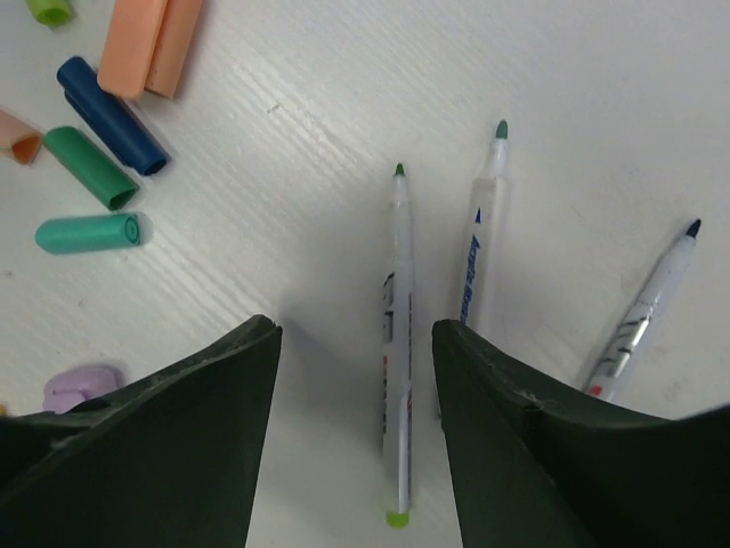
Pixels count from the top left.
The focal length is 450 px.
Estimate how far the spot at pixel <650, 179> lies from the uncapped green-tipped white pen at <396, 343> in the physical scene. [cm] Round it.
About 11cm.

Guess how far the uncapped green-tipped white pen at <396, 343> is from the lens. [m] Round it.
About 0.16m.

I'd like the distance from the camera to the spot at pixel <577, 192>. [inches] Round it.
About 6in.

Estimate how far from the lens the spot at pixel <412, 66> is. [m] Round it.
About 0.15m.

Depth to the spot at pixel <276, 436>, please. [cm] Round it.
About 17cm.

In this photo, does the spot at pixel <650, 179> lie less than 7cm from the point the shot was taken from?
Nope.

